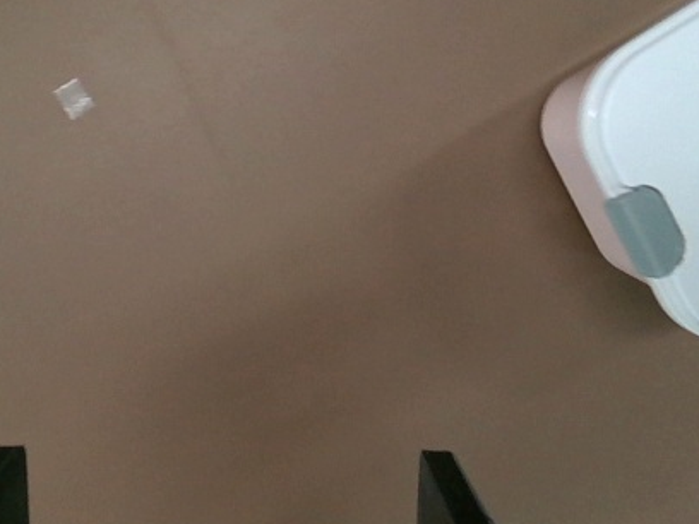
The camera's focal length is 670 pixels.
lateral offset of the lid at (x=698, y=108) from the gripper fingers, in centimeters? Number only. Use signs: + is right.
+30.3

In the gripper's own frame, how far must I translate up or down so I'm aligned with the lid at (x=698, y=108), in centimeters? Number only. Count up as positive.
+10.9

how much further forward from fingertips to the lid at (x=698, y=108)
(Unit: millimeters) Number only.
295

